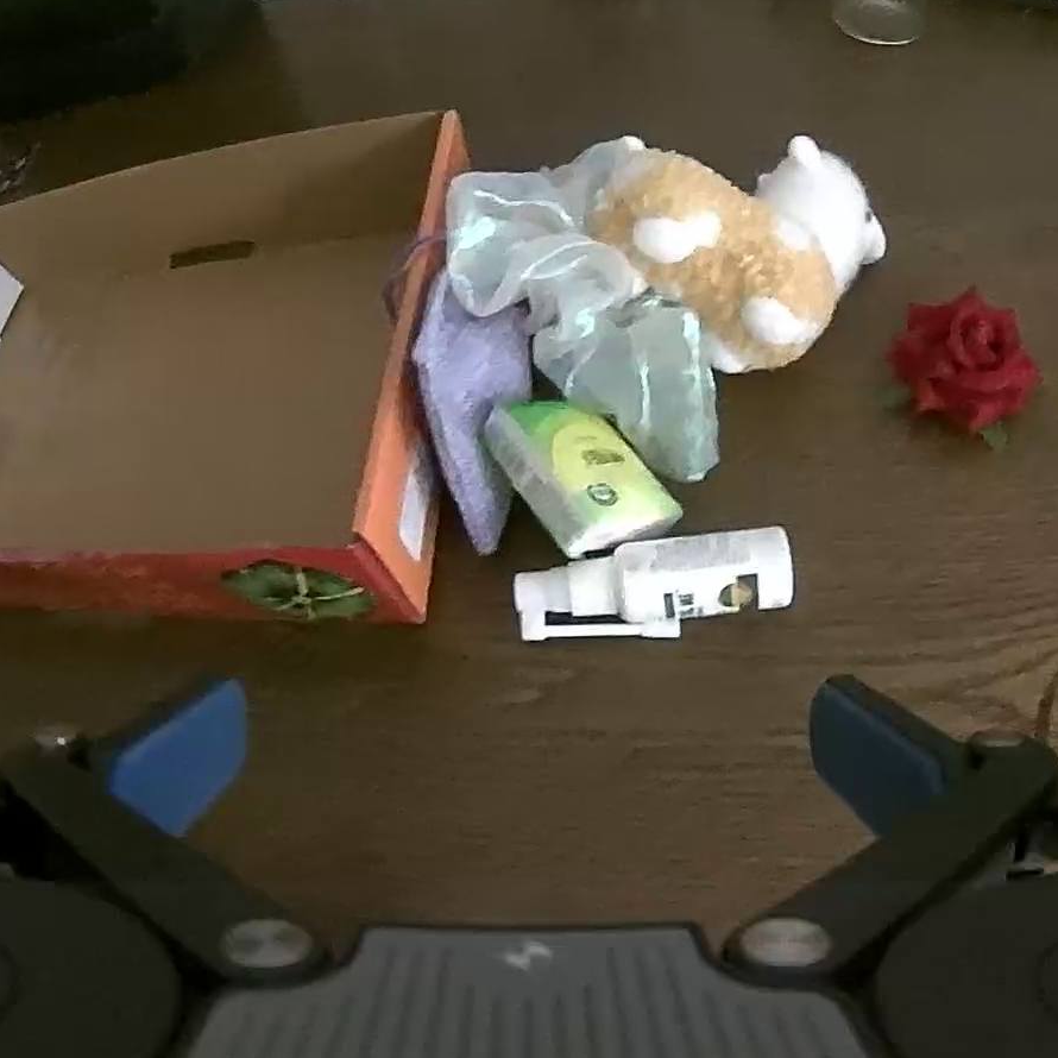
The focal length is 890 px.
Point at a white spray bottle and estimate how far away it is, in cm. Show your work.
Position in the image: (662, 583)
Edge pixels: (513, 606), (795, 574)
Size in the image = √((795 - 513)² + (606 - 574)²) = 284 px
True size ≈ 9.9 cm
Distance from the camera = focal length × true size / size in the image = 890 × 9.9 / 284 = 31.0 cm
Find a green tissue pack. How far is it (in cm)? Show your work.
Position in the image: (585, 473)
Edge pixels: (518, 403), (630, 540)
Size in the image = √((630 - 518)² + (540 - 403)²) = 177 px
True size ≈ 6.7 cm
Distance from the camera = focal length × true size / size in the image = 890 × 6.7 / 177 = 33.7 cm
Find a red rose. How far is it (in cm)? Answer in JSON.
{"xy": [965, 360], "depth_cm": 31.2}
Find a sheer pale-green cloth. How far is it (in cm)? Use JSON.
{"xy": [627, 354], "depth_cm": 32.7}
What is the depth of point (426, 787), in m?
0.302
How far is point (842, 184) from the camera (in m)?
0.353
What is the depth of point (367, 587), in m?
0.309
